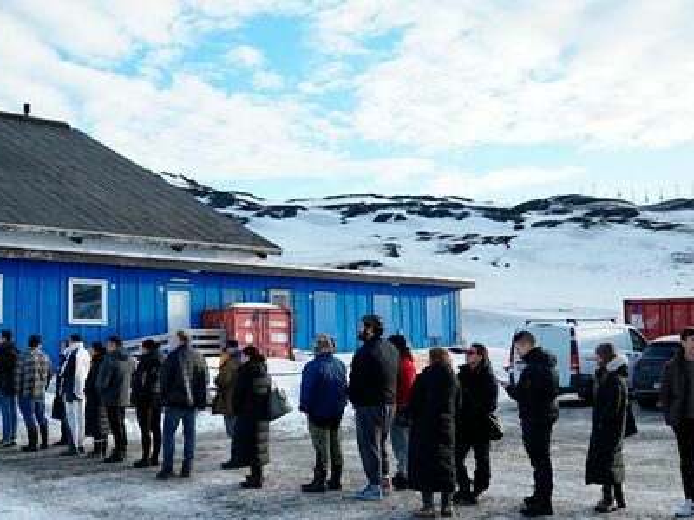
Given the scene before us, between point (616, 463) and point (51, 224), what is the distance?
1813 cm

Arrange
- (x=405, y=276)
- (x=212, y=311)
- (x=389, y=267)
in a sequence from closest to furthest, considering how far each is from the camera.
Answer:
(x=212, y=311) < (x=405, y=276) < (x=389, y=267)

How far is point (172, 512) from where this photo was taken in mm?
9491

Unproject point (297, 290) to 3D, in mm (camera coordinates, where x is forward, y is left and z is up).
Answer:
(27286, 1242, -760)

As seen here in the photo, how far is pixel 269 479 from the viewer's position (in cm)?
1148

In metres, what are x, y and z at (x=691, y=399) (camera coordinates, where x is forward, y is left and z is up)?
(8.99, -2.80, -1.14)

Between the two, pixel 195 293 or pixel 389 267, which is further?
pixel 389 267

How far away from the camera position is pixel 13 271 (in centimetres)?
2181

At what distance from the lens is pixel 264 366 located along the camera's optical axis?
11.2 meters

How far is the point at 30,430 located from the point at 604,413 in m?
8.05

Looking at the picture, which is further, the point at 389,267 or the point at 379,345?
the point at 389,267

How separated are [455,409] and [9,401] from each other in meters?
7.44

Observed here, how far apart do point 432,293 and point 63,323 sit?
11876 millimetres

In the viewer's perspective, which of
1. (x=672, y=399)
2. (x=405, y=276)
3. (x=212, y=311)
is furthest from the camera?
(x=405, y=276)

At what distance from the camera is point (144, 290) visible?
78.8ft

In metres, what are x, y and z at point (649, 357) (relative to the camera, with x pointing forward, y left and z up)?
(20.18, -5.53, -1.79)

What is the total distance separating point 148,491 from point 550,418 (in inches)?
158

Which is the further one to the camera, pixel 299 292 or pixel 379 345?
pixel 299 292

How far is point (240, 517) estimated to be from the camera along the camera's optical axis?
9224 millimetres

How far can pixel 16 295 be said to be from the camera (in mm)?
21826

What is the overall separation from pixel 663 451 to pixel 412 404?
5809mm

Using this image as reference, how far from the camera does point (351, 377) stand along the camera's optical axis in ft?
34.1

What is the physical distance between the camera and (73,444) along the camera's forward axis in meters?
13.8
